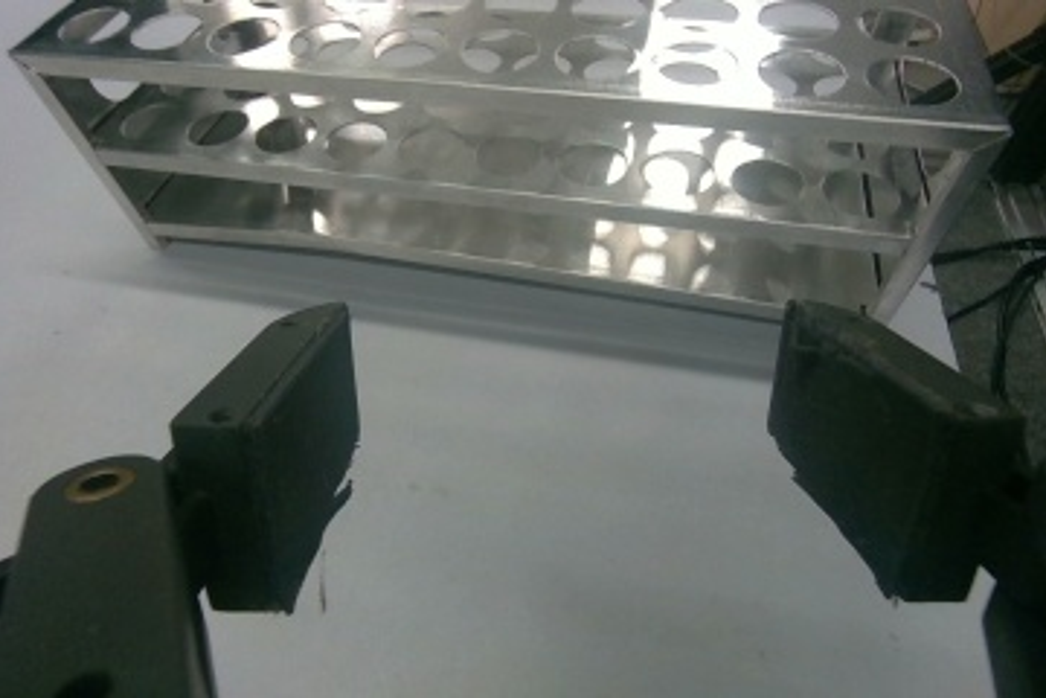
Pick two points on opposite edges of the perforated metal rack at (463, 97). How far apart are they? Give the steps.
True size ≈ 24.4 cm
Edges: (88, 158), (992, 158)
Size in pixels = 992 - 88 = 904 px
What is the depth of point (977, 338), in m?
1.102
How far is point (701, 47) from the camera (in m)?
0.151
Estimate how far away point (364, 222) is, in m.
0.208
